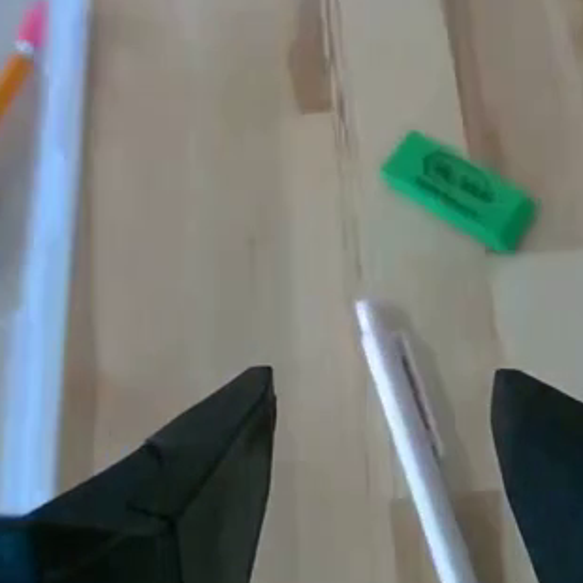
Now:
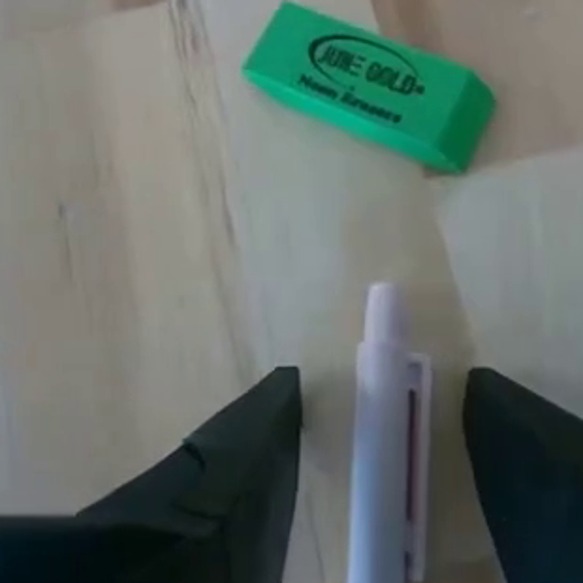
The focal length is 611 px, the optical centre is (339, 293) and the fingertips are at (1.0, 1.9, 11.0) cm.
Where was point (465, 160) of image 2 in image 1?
[515, 246]
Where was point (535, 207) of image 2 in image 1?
[553, 283]
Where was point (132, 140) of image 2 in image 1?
[303, 200]
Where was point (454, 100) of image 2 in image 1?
[511, 211]
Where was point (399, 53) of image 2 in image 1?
[482, 175]
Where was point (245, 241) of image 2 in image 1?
[369, 278]
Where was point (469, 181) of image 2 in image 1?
[515, 260]
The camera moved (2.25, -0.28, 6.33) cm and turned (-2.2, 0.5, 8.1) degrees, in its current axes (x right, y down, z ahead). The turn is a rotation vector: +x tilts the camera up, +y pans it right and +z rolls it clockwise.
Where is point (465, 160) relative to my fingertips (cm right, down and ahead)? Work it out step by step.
Same point in image 1: (515, 246)
Lens distortion: small
Without the rotation = (515, 246) rotated by (2.2, -0.5, -8.1) degrees = (500, 198)
Disparity in y = 198 - 160 = 38 px
Pixels from centre = 198 - 293 = -95 px
Depth = (focal length * move down - pixels from centre * move ahead) / disparity = (611 * (-0.28) - (-95) * 6.33) / 38 = (-171.08 - (-601.35)) / 38 = 430.27 / 38 = 11.3 cm
Right of the camera = (x - centre x) * depth / focal length = (465 - 339) * 11.3 / 611 = 2.3 cm
Down from the camera = (y - centre y) * depth / focal length = (160 - 293) * 11.3 / 611 = -2.5 cm
From the fingertips = (right, down, depth) - fingertips = (2.3, -2.5, 11.3) - (1.0, 1.9, 11.0) = (1.3, -4.4, 0.3) cm
If I closed now, would that point be between the fingertips? no
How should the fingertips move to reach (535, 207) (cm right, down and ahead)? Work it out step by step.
Same point in image 1: (553, 283)
Lens distortion: small
Without the rotation = (553, 283) rotated by (2.2, -0.5, -8.1) degrees = (542, 230)
Disparity in y = 230 - 207 = 23 px
Pixels from centre = 230 - 293 = -63 px
Depth = (focal length * move down - pixels from centre * move ahead) / disparity = (611 * (-0.28) - (-63) * 6.33) / 23 = (-171.08 - (-398.79)) / 23 = 227.71 / 23 = 9.9 cm
Right of the camera = (x - centre x) * depth / focal length = (535 - 339) * 9.9 / 611 = 3.2 cm
Down from the camera = (y - centre y) * depth / focal length = (207 - 293) * 9.9 / 611 = -1.4 cm
From the fingertips = (right, down, depth) - fingertips = (3.2, -1.4, 9.9) - (1.0, 1.9, 11.0) = (2.2, -3.3, -1.1) cm
If I closed now, would that point be between the fingertips? no
